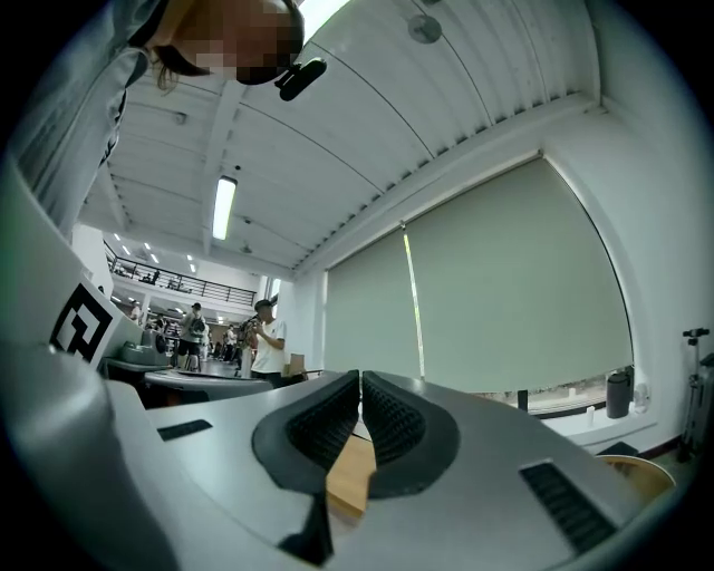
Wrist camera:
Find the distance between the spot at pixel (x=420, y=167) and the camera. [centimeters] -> 171.4cm
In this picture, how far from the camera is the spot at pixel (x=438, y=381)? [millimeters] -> 1381mm
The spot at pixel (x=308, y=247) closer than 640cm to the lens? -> Yes
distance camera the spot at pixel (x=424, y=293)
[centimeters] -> 173.4cm
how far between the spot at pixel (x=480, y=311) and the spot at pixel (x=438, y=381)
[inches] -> 29.6in
